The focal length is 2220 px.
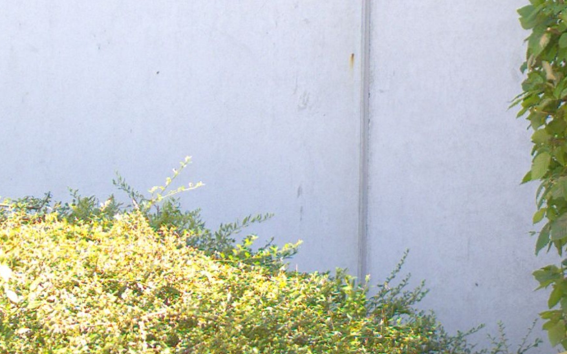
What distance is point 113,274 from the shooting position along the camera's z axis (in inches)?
238

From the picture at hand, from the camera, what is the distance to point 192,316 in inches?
218

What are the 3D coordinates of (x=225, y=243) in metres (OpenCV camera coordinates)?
(-0.20, 0.23, 7.72)

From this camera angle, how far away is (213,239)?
7.68 metres

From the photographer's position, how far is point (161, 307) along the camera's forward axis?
5455 millimetres

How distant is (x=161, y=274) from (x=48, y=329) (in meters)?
0.97

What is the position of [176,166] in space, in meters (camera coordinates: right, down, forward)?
(-0.38, -0.04, 7.85)

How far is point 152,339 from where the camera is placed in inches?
206

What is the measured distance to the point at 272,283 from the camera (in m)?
6.21

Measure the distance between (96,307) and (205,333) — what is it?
11.5 inches

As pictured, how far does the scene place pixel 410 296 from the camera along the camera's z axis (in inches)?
287

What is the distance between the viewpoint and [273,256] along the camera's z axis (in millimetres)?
7469

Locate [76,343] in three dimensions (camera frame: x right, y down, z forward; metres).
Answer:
(-0.48, 0.39, 5.18)

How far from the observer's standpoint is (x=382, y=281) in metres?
7.42
